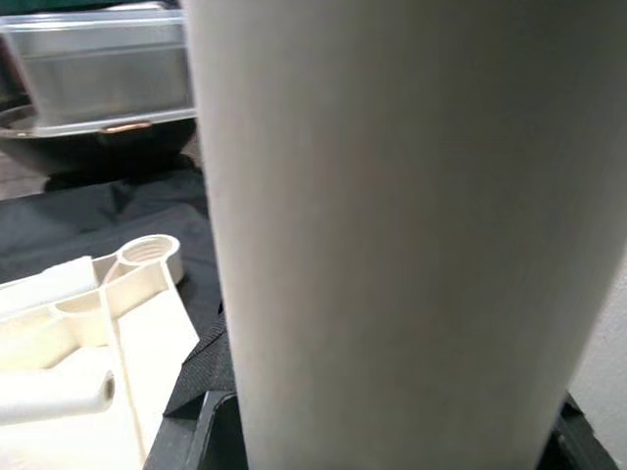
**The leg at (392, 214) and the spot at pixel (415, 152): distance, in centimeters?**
approx 0.7 centimeters

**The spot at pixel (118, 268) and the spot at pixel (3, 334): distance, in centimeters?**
approx 8.0 centimeters

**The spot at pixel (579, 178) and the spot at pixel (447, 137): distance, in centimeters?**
approx 1.6 centimeters

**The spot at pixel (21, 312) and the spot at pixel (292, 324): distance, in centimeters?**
approx 29.6 centimeters

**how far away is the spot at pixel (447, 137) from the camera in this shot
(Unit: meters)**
The depth is 0.042 meters.

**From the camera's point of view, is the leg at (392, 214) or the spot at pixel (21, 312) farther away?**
The spot at pixel (21, 312) sits farther back.

